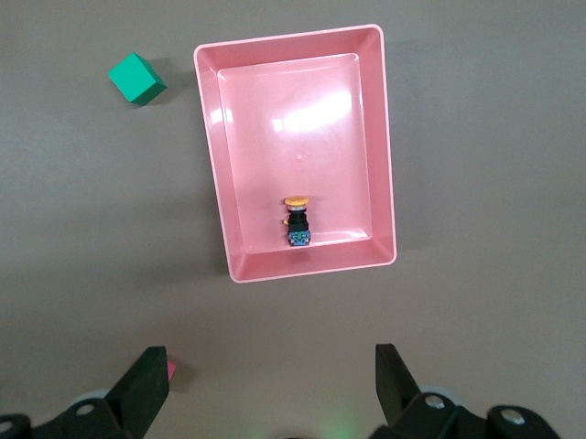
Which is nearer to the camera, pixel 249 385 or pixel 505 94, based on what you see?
pixel 505 94

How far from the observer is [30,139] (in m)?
0.55

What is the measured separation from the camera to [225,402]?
66.8 centimetres

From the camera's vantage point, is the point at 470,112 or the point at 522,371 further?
the point at 522,371

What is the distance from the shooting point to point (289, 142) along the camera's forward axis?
56.1 cm

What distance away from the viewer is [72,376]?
647 mm

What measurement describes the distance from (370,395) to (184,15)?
0.72m

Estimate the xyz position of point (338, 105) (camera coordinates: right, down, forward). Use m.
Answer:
(0.067, -0.179, 0.550)

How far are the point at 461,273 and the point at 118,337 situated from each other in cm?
61.9

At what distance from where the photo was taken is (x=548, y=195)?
591 millimetres

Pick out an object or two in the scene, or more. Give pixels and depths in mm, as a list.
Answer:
- button (295, 222): 564 mm
- tray (385, 137): 483 mm

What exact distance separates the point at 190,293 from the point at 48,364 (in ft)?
0.99

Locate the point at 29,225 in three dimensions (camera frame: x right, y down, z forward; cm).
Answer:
(-44.0, 0.7, 58.2)

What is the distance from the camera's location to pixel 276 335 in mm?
638

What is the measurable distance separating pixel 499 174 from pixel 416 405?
58.0 cm

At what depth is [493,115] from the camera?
55.9cm

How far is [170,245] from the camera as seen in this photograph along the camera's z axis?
1.956ft

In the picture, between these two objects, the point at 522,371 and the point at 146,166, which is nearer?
the point at 146,166
